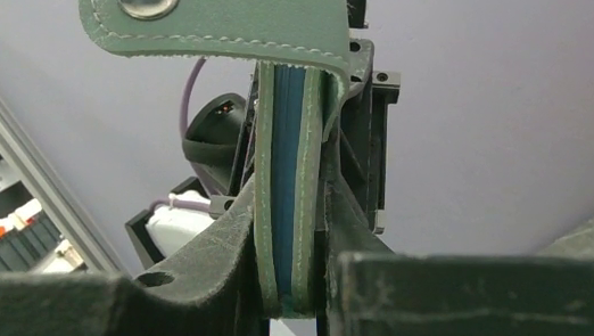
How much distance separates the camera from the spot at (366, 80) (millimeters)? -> about 238 mm
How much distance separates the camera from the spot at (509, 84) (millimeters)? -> about 782 mm
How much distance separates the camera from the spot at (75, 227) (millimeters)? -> about 773 mm
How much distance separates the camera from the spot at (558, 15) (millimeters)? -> about 761 mm
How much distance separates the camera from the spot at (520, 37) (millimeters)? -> about 766 mm
